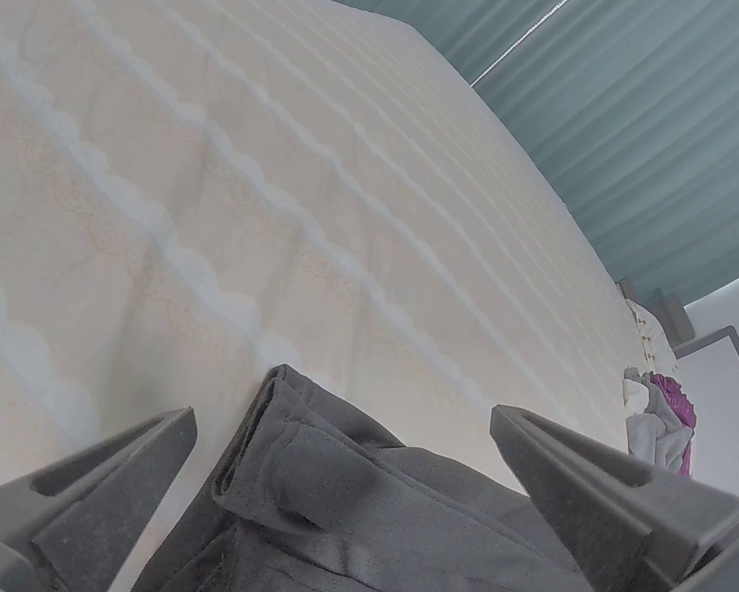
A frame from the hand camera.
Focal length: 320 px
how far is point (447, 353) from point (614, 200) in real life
About 1.585 m, straight-line.

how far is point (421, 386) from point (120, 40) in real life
About 0.326 m, straight-line.

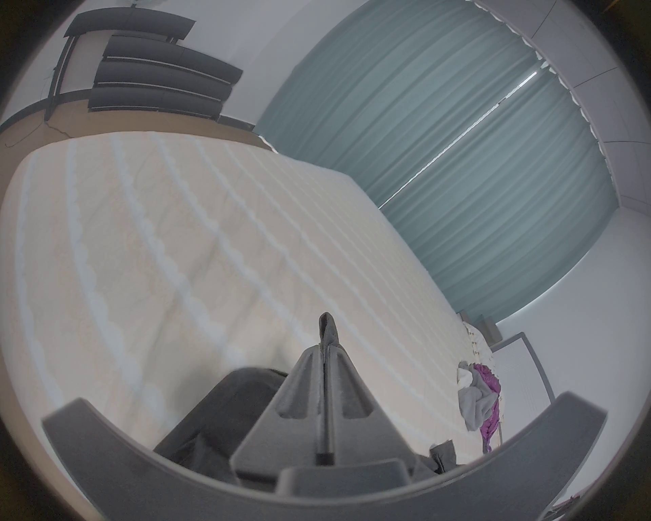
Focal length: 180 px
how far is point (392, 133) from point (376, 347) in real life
About 1.518 m, straight-line.

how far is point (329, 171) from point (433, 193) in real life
About 0.892 m, straight-line.

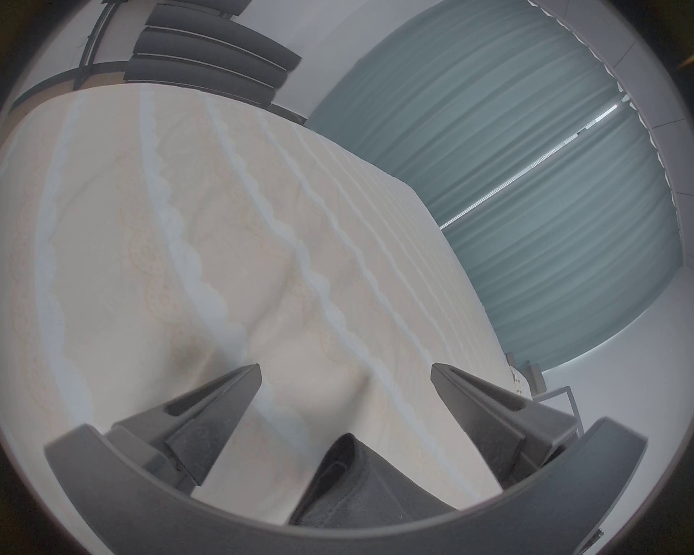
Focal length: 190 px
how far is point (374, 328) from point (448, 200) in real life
About 1.381 m, straight-line.

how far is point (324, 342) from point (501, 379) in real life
About 0.870 m, straight-line.

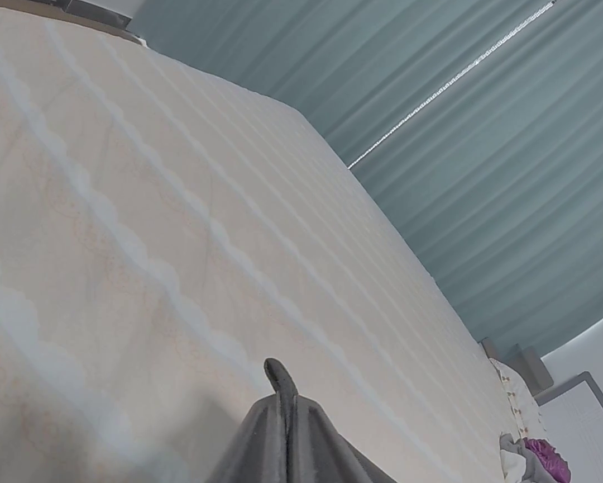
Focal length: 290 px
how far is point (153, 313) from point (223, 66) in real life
About 1.586 m, straight-line.

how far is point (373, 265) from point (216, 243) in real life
About 0.365 m, straight-line.

